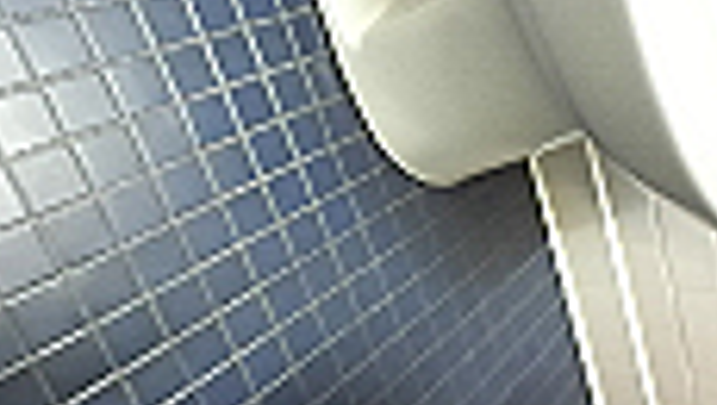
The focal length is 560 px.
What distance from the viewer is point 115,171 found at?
1.734ft

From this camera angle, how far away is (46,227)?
1.610ft

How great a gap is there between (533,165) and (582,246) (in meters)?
0.159

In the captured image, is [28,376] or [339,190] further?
[339,190]

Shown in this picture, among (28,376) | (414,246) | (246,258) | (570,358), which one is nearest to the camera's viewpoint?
(28,376)

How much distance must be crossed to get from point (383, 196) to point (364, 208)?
0.036 metres

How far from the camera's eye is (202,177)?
1.901ft

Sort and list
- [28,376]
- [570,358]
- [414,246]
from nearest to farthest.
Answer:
1. [28,376]
2. [414,246]
3. [570,358]

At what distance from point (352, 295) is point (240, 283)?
0.151m

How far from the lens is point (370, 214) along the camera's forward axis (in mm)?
712

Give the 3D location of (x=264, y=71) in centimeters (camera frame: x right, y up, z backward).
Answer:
(-10.2, 14.4, -63.3)

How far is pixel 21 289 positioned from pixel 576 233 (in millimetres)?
776

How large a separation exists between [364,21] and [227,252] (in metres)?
0.322

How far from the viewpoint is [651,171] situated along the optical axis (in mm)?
446

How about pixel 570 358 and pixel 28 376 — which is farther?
pixel 570 358

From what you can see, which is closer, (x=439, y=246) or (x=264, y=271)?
(x=264, y=271)

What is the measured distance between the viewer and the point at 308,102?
66.7cm

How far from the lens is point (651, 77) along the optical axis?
37.6 cm

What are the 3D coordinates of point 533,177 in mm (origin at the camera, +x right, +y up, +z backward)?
(297, 42, -934)

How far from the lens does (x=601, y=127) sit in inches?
17.80

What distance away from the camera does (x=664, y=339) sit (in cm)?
86.2

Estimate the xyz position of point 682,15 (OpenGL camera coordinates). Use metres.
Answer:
(0.211, 0.122, -0.353)

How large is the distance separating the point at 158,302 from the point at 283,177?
0.187 metres
